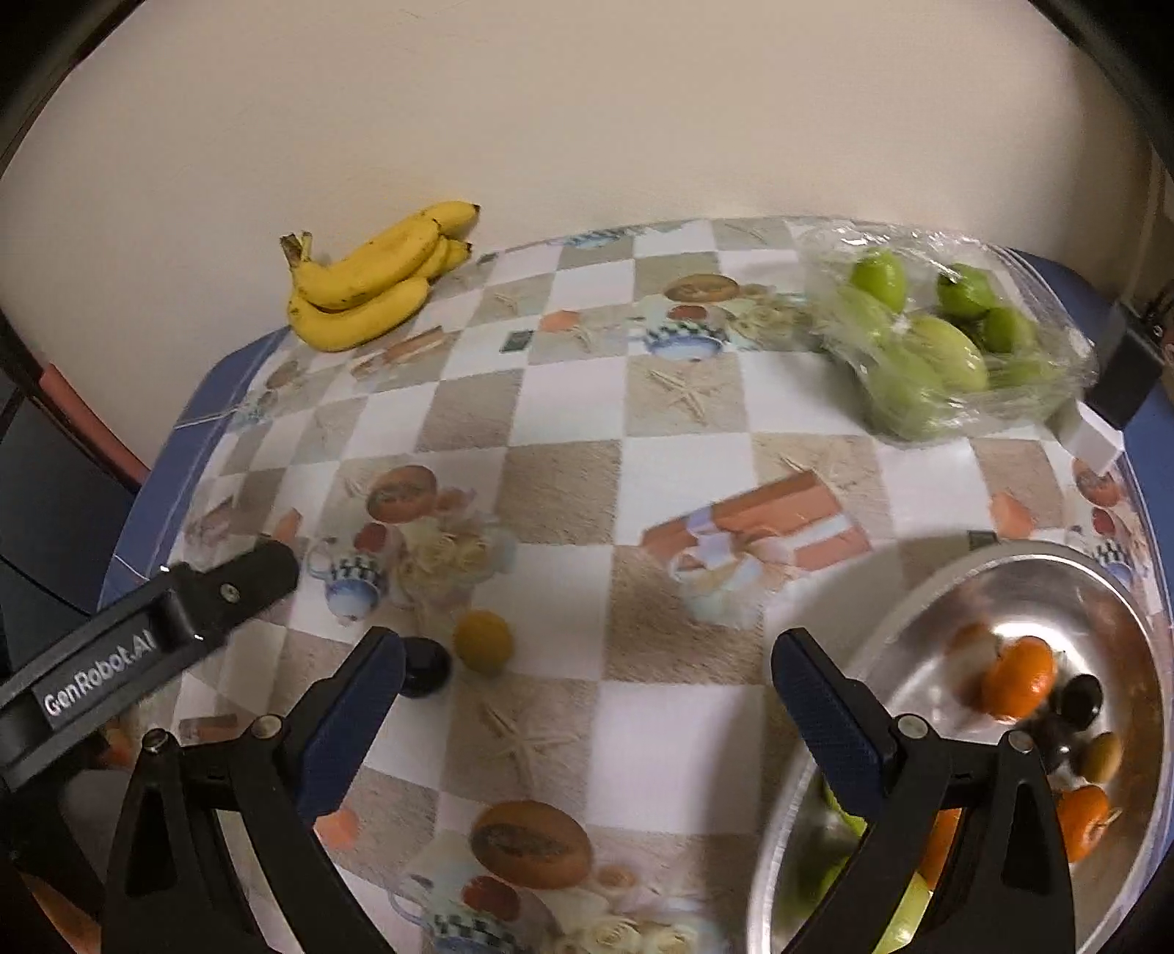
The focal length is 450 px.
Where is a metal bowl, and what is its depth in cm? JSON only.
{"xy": [923, 664], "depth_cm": 13.4}
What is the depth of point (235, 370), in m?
0.467
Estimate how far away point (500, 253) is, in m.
0.386
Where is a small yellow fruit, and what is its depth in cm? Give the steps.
Pixel: (483, 641)
Edge pixels: (458, 622), (508, 659)
Span in pixels = sqrt((508 - 458)^2 + (659 - 622)^2) = 62 px
True span ≈ 2.6 cm
Depth = focal length * true span / span in pixels = 450 * 2.6 / 62 = 18.9 cm
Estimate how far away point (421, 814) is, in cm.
15.6
